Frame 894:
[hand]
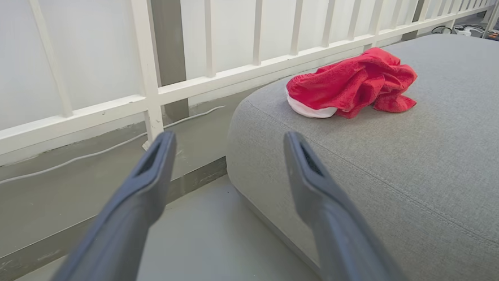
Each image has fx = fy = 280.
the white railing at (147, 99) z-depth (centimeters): 71.4
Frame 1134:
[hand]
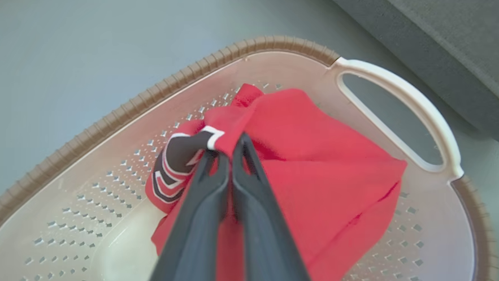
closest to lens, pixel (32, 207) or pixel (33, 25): pixel (32, 207)
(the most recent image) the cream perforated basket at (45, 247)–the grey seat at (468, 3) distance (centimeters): 39.2
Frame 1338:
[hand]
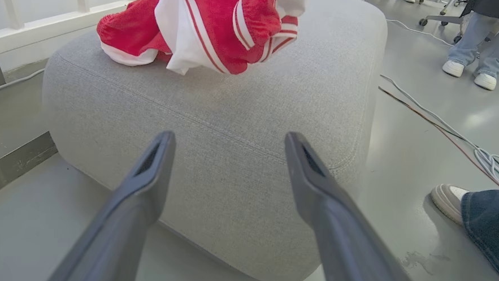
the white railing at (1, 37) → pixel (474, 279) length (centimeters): 118.8
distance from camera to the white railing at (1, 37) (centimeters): 53.2
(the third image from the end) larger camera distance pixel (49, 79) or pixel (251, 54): pixel (251, 54)
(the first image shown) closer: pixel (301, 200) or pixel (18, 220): pixel (301, 200)
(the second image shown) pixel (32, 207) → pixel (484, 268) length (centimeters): 27.5
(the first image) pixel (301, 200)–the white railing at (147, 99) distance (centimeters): 70.0
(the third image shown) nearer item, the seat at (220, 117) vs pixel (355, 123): seat at (220, 117)
